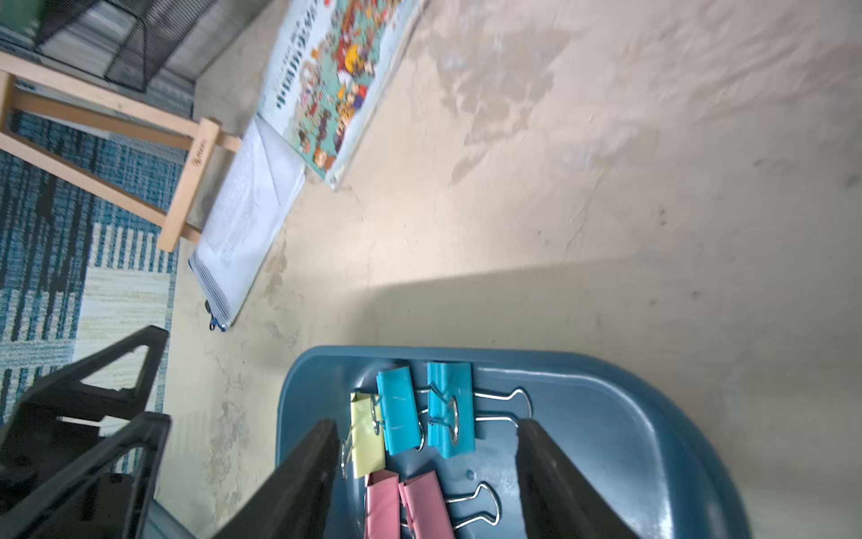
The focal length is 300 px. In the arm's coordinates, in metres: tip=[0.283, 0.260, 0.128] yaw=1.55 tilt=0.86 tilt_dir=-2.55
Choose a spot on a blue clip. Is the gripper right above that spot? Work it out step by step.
Blue clip: at (402, 436)
Where the gripper would land: (530, 389)
Error right in the picture ~ -0.085 m
Error up in the picture ~ -0.035 m
Picture right, in the arm's axes = (cos(yaw), sin(yaw)) = (cos(1.55), sin(1.55)) = (0.021, 1.000)
Picture up, in the arm's axes = (-sin(yaw), cos(yaw)) = (-1.000, 0.021)
Move = error right * picture right + error up * picture up = -0.085 * (0.021, 1.000) + (-0.035) * (-1.000, 0.021) = (0.033, -0.086) m
Target = tip + move = (0.283, 0.260) + (0.033, -0.086) = (0.316, 0.174) m
Distance to move = sqrt(0.033**2 + (-0.086)**2) = 0.092 m
Lined up (within 0.02 m)? 0.092 >= 0.02, so no
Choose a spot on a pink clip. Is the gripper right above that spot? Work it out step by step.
Pink clip: at (420, 491)
Where the gripper would land: (530, 389)
Error right in the picture ~ -0.073 m
Error up in the picture ~ -0.066 m
Picture right, in the arm's axes = (cos(yaw), sin(yaw)) = (cos(1.55), sin(1.55)) = (0.021, 1.000)
Picture up, in the arm's axes = (-sin(yaw), cos(yaw)) = (-1.000, 0.021)
Move = error right * picture right + error up * picture up = -0.073 * (0.021, 1.000) + (-0.066) * (-1.000, 0.021) = (0.064, -0.074) m
Target = tip + move = (0.283, 0.260) + (0.064, -0.074) = (0.347, 0.186) m
Distance to move = sqrt(0.064**2 + (-0.074)**2) = 0.098 m
Lined up (within 0.02 m)? 0.098 >= 0.02, so no
